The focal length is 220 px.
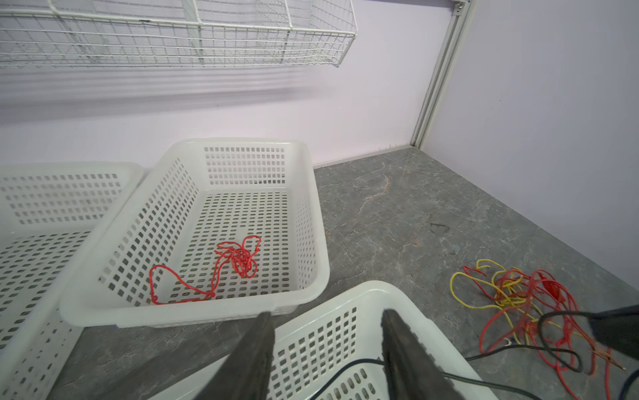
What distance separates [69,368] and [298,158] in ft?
1.379

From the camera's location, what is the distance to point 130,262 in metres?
0.285

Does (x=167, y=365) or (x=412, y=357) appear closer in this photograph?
(x=412, y=357)

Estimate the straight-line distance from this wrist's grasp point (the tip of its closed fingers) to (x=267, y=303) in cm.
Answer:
15.1

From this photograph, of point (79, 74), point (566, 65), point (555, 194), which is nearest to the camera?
point (79, 74)

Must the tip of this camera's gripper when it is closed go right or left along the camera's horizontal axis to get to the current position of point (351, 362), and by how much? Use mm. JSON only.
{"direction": "right", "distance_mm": 35}

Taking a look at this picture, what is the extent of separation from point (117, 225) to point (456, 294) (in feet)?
1.654

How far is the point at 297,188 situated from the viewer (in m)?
0.460

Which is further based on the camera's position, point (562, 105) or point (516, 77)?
point (516, 77)

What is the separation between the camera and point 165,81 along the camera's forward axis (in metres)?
0.399

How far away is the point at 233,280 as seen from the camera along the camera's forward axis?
0.346 m

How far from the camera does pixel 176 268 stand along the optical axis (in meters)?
0.353

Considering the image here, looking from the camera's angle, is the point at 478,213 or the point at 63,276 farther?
the point at 478,213

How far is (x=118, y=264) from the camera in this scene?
26.9 cm

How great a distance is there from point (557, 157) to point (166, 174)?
0.817 metres

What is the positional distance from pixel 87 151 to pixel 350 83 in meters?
0.558

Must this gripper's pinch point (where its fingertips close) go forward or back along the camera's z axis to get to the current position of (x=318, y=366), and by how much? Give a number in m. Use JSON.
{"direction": "forward", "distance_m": 0.152}

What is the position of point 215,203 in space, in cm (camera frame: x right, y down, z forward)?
(-22.7, 1.3, 47.0)

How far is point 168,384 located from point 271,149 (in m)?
0.383

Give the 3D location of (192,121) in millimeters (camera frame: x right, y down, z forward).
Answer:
(-263, -142, 450)

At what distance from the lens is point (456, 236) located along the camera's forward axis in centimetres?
46.9

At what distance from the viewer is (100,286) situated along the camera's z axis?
0.242 meters

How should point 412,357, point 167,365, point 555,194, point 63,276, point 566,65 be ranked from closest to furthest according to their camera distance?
point 412,357, point 63,276, point 167,365, point 566,65, point 555,194

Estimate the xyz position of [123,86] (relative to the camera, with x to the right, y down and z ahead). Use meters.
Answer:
(-0.335, -0.173, 0.374)

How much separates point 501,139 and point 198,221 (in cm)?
75.9

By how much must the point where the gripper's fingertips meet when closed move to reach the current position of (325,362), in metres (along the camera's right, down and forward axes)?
(0.003, 0.123, 0.158)

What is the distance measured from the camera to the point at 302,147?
0.476m
